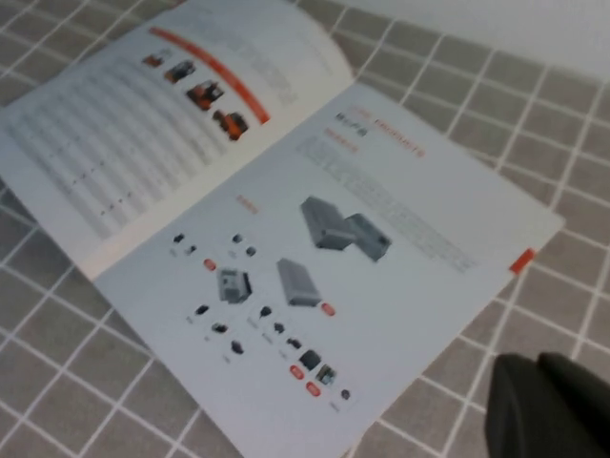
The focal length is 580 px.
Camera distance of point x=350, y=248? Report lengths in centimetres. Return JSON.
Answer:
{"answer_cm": 43.0}
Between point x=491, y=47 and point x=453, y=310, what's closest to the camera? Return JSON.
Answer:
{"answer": "point x=453, y=310"}
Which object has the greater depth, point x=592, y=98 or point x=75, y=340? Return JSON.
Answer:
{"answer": "point x=592, y=98"}
